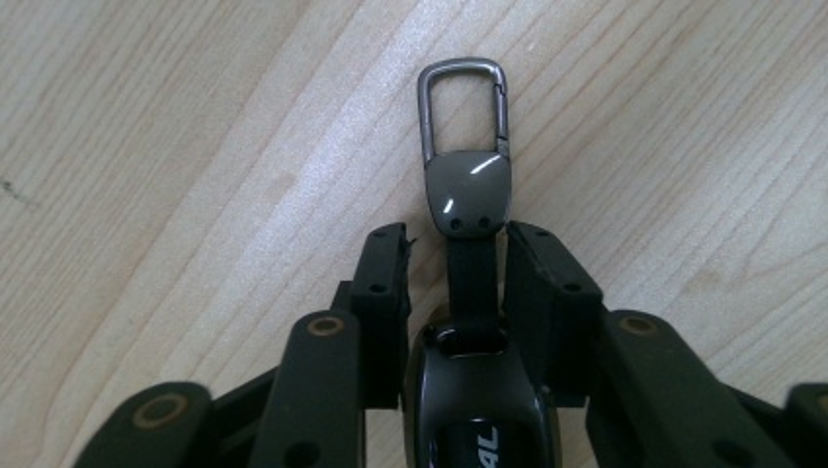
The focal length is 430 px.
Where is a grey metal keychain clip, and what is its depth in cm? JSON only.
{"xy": [467, 174], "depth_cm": 9.0}
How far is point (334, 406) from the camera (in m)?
0.054
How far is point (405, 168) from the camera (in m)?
0.111
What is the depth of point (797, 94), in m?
0.101
